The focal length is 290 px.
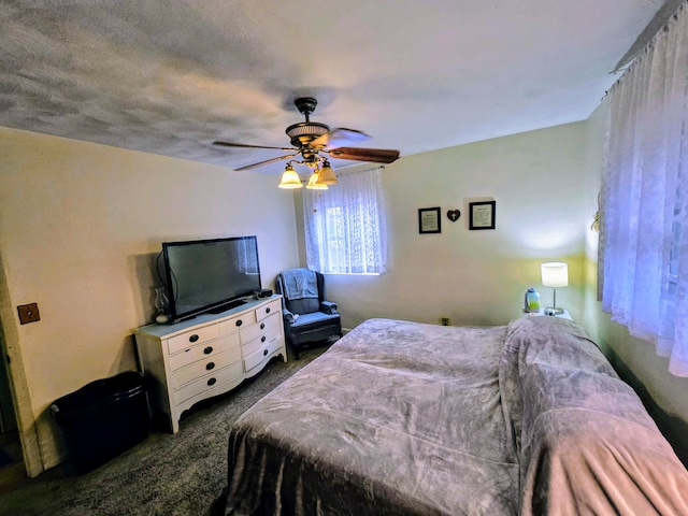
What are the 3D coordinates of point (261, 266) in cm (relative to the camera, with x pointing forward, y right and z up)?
(394, -113, -11)

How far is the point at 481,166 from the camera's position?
316 cm

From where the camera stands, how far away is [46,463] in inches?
81.9

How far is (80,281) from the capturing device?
2305mm

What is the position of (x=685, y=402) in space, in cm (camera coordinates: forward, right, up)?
(113, 135, -57)

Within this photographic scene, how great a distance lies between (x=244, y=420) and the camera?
59.7 inches

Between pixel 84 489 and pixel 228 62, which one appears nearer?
pixel 228 62

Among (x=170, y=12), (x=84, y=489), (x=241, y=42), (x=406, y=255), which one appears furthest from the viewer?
(x=406, y=255)

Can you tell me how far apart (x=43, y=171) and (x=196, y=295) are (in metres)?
1.45

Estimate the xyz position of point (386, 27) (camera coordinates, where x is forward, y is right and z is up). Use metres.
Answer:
(1.21, 0.18, 0.97)

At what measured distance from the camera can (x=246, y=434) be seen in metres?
1.46

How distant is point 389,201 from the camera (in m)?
3.72

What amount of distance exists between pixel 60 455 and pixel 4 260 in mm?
1486

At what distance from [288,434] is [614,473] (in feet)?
3.99

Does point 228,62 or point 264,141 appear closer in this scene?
point 228,62

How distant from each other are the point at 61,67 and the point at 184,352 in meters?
2.04

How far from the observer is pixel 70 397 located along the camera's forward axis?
218 cm

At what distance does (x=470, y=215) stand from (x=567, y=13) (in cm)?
222

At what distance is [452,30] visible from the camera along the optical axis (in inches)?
49.1

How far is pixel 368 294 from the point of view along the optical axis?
4.04 meters

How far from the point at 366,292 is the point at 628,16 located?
3334 mm

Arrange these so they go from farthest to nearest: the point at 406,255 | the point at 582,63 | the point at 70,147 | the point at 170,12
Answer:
1. the point at 406,255
2. the point at 70,147
3. the point at 582,63
4. the point at 170,12

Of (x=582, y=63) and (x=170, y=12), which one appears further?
(x=582, y=63)
